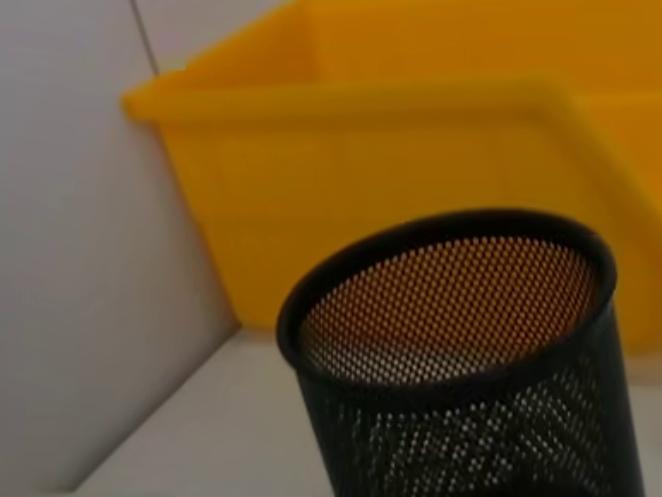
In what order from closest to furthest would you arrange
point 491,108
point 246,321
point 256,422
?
point 491,108
point 256,422
point 246,321

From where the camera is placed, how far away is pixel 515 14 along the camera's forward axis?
1.435 feet

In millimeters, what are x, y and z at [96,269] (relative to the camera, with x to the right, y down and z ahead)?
(-87, 8, 395)

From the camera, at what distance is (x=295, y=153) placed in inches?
15.01

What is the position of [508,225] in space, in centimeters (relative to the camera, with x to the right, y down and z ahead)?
(4.6, -0.6, 27.1)

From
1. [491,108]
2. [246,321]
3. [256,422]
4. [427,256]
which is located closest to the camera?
[427,256]

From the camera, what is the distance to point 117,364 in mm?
405

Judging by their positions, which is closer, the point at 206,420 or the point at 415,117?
the point at 415,117

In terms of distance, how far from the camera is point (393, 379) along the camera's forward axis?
0.28 m

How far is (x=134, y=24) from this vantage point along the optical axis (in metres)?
0.41

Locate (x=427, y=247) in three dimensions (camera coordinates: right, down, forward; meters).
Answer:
(0.026, 0.000, 0.279)

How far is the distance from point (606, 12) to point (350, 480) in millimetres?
256

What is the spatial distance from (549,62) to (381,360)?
207mm

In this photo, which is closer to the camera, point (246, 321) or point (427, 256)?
point (427, 256)

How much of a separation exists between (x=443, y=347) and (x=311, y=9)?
0.24 m

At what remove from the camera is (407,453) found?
222 mm

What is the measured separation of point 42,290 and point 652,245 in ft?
0.68

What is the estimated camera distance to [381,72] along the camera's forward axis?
480mm

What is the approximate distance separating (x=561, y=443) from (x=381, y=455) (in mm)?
39

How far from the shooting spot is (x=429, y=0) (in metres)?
0.45

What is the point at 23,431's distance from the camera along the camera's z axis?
1.207 feet

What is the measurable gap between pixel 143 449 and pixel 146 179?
0.344 ft

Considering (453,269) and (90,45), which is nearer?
(453,269)
